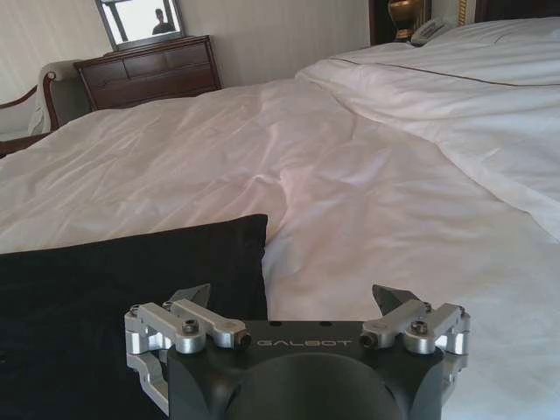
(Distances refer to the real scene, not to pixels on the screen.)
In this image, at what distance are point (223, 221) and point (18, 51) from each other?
153.08 inches

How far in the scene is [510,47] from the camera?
72.7 centimetres

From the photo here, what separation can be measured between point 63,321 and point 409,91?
0.752 meters

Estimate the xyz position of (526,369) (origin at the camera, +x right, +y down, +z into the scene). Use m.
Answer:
(0.179, 0.112, 0.243)

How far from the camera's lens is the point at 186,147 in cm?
84.6

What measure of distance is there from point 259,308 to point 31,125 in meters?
3.425

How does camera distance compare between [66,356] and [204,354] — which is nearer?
[204,354]

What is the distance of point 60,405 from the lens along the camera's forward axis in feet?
0.908

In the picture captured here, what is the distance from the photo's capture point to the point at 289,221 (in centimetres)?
47.0

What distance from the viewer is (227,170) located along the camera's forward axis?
0.698 meters

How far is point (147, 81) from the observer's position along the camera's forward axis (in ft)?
9.794

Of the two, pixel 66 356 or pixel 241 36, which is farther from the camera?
pixel 241 36

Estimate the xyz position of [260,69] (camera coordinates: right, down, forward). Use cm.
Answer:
(-16.5, -147.8, 351.3)

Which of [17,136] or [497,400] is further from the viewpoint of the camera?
[17,136]

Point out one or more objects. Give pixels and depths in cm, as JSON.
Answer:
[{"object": "black cloth", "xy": [113, 288], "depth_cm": 41.1}]

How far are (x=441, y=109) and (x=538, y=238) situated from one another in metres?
0.348

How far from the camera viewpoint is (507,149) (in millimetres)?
444

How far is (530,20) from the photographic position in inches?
55.68
